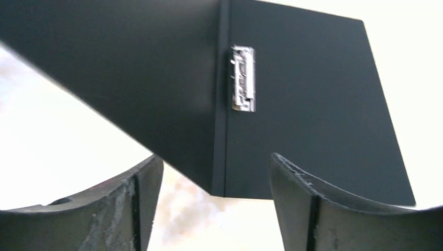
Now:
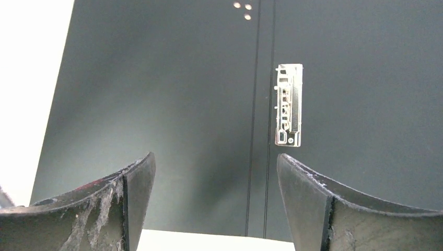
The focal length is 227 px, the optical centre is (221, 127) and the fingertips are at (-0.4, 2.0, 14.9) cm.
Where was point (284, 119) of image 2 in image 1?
[241, 87]
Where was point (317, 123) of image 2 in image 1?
[268, 94]
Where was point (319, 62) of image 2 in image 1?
[268, 49]
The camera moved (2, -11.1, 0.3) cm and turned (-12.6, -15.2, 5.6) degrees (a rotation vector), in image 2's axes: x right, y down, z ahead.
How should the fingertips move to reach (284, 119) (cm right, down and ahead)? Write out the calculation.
Match in image 1: (241, 87)
Lens distortion: small
Without the rotation = (241, 87) rotated by (12.6, 15.2, -5.6) degrees = (301, 23)
Disparity in y = 23 - 119 = -96 px
Pixels from centre = 23 - 127 = -104 px
Depth = (focal length * move down - pixels from centre * move ahead) / disparity = (227 * (-11.1) - (-104) * 0.3) / (-96) = (-2519.7 - (-31.2)) / (-96) = -2488.5 / (-96) = 25.9 cm
Right of the camera = (x - centre x) * depth / focal length = (284 - 221) * 25.9 / 227 = 7.2 cm
Down from the camera = (y - centre y) * depth / focal length = (119 - 127) * 25.9 / 227 = -0.9 cm
From the fingertips = (right, down, depth) - fingertips = (7.2, -0.9, 25.9) - (-0.4, 2.0, 14.9) = (7.6, -2.9, 11.0) cm
Between the fingers? no
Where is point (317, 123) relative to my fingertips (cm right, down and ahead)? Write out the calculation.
Match in image 1: (268, 94)
Lens distortion: small
Without the rotation = (268, 94) rotated by (12.6, 15.2, -5.6) degrees = (335, 25)
Disparity in y = 25 - 123 = -98 px
Pixels from centre = 25 - 127 = -102 px
Depth = (focal length * move down - pixels from centre * move ahead) / disparity = (227 * (-11.1) - (-102) * 0.3) / (-98) = (-2519.7 - (-30.6)) / (-98) = -2489.1 / (-98) = 25.4 cm
Right of the camera = (x - centre x) * depth / focal length = (317 - 221) * 25.4 / 227 = 10.7 cm
Down from the camera = (y - centre y) * depth / focal length = (123 - 127) * 25.4 / 227 = -0.4 cm
From the fingertips = (right, down, depth) - fingertips = (10.7, -0.4, 25.4) - (-0.4, 2.0, 14.9) = (11.1, -2.4, 10.5) cm
Between the fingers? no
